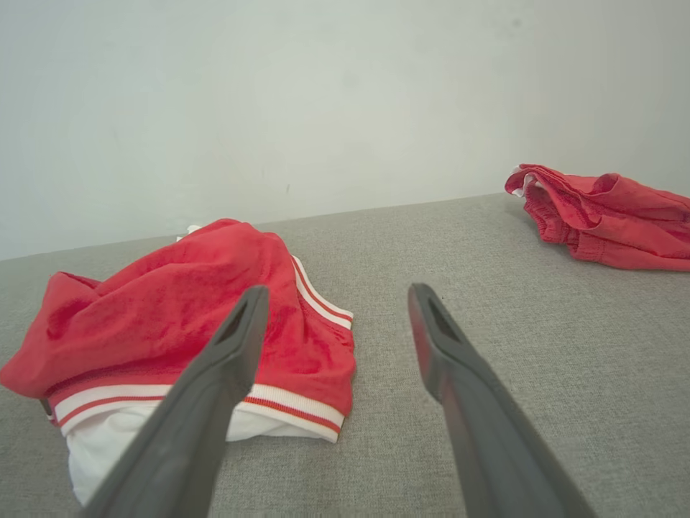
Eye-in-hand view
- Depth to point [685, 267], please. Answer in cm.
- About 25.9cm.
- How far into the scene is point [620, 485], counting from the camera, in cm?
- Point [620, 485] sits about 14.6cm away.
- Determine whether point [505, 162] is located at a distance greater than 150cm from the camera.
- nope
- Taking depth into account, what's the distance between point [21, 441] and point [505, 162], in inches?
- ~26.8in
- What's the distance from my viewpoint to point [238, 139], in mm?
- That's 606mm.
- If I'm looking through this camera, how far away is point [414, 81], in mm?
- Maybe 561mm.
